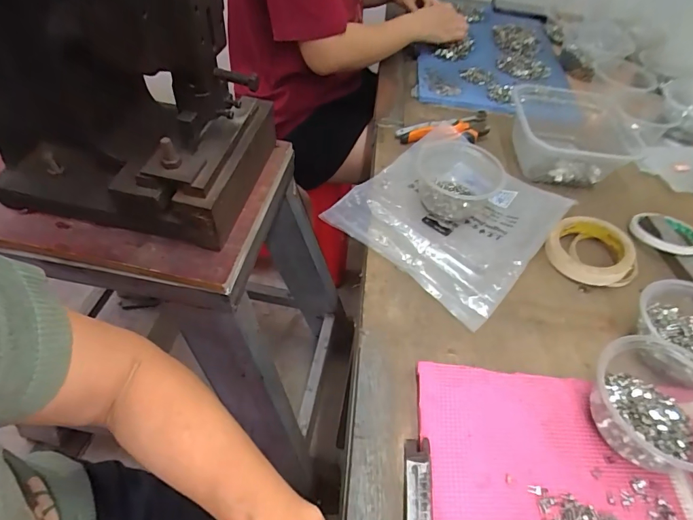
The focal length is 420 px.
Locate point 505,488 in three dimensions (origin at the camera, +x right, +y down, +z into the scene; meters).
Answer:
(0.131, 0.188, 0.346)

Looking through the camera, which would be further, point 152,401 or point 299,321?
point 299,321

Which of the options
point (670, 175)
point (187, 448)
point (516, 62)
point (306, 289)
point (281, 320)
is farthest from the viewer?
point (281, 320)

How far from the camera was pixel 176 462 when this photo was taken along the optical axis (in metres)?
0.313

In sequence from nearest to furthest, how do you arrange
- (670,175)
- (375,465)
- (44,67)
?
(375,465)
(44,67)
(670,175)

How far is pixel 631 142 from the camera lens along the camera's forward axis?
2.256 ft

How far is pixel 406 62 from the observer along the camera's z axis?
792mm

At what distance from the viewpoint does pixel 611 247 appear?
0.525 metres

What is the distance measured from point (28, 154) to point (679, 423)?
2.500 ft

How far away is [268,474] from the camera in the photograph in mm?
318

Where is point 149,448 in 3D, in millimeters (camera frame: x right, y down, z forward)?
(-144, 138, 317)

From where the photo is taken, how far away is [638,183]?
2.036 feet

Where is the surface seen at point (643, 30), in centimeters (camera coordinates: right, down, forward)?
(67.7, -52.4, 92.0)

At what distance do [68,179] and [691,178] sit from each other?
0.911 meters

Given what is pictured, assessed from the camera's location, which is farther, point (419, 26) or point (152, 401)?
point (419, 26)

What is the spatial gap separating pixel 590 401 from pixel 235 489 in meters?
0.312

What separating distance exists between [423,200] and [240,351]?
0.344m

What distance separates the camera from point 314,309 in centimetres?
107.7

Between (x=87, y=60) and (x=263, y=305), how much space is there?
82.9 cm

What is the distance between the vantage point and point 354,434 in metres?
0.376

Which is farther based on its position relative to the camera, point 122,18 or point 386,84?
point 386,84

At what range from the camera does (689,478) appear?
361 mm

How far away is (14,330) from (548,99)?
2.382ft
